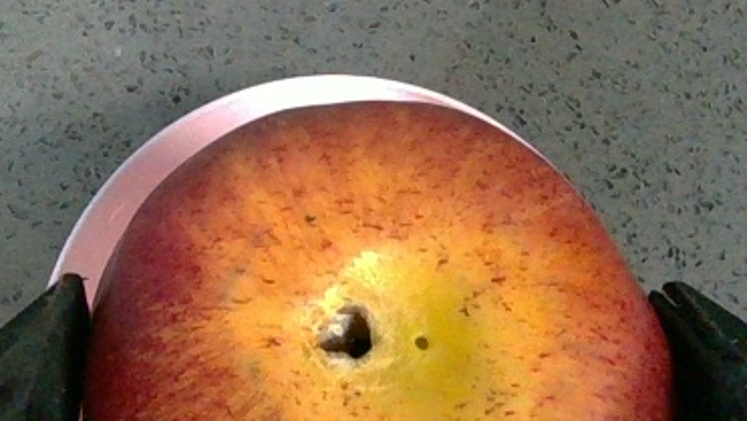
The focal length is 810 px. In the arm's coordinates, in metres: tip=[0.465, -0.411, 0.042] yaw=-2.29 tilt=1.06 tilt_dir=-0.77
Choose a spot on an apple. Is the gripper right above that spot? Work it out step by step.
Apple: at (377, 387)
Going straight down, the gripper lands at: (359, 305)
Error right in the picture ≈ -0.002 m
Error up in the picture ≈ -0.015 m
Picture right, in the arm's axes = (cos(yaw), sin(yaw)) = (cos(-2.29), sin(-2.29)) = (-0.659, -0.752)
Picture up, in the arm's axes = (-sin(yaw), cos(yaw)) = (0.752, -0.659)
Move = error right × picture right + error up × picture up = -0.002 × (-0.659, -0.752) + (-0.015) × (0.752, -0.659) = (-0.010, 0.011) m
New position = tip + move = (0.465, -0.411) + (-0.010, 0.011) = (0.455, -0.400) m
Length of the move = √((-0.010)² + 0.011²) = 0.015 m
Lined up (within 0.02 m)? 0.015 < 0.02, so yes
